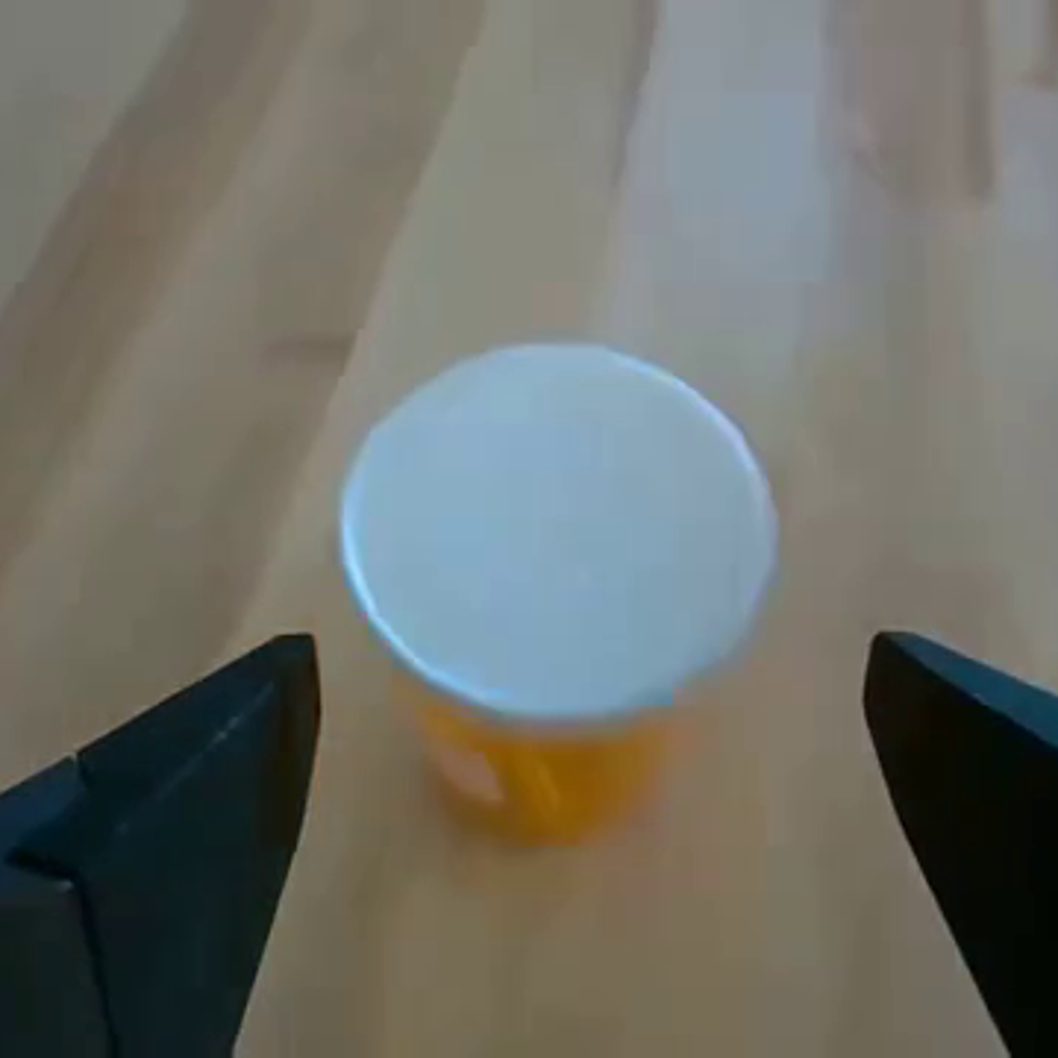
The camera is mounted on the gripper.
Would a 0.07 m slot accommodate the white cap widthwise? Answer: yes
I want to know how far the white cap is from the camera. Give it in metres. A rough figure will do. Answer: 0.10 m
